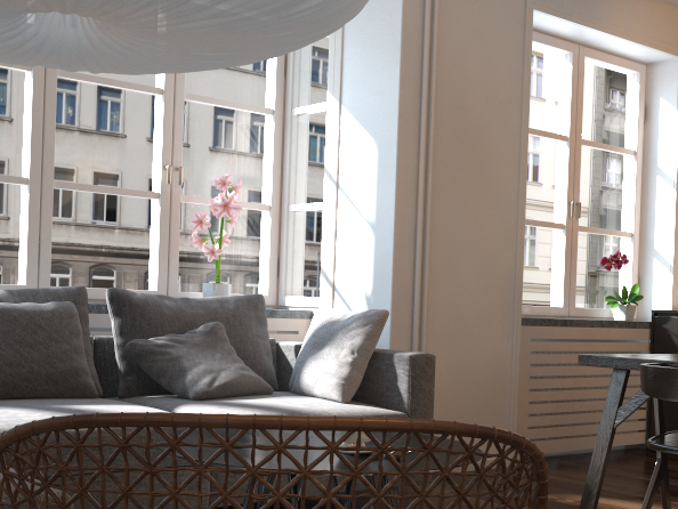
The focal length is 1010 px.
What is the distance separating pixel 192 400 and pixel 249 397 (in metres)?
0.25

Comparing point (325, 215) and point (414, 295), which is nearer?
point (414, 295)

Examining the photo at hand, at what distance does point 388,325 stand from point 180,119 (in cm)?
153

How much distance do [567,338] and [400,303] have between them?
1.30m

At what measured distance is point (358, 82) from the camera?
5200 millimetres

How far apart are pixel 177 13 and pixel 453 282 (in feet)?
10.4

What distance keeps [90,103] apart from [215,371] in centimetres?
5156

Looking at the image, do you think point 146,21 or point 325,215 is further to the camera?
point 325,215

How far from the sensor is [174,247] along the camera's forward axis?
206 inches

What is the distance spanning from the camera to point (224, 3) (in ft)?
7.16

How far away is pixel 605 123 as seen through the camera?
5241 cm

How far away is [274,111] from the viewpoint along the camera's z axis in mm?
5649

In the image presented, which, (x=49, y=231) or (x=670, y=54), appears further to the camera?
(x=670, y=54)

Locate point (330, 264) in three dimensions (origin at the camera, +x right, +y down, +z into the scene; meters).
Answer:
(-0.04, 0.05, 5.28)

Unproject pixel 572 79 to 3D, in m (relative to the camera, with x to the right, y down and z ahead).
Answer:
(1.41, -1.05, 6.16)

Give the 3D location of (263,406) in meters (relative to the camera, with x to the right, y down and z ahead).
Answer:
(-0.30, 0.60, 3.94)

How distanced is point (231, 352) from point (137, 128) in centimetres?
5094

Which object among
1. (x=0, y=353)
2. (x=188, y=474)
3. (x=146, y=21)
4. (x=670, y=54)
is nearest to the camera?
(x=146, y=21)

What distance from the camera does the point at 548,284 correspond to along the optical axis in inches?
1981

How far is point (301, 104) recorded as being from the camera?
32.6 m

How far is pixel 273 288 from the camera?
18.4 ft

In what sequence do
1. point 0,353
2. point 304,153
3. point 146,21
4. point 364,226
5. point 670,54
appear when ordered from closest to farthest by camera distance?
point 146,21, point 0,353, point 364,226, point 670,54, point 304,153

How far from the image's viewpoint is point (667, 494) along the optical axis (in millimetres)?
3837
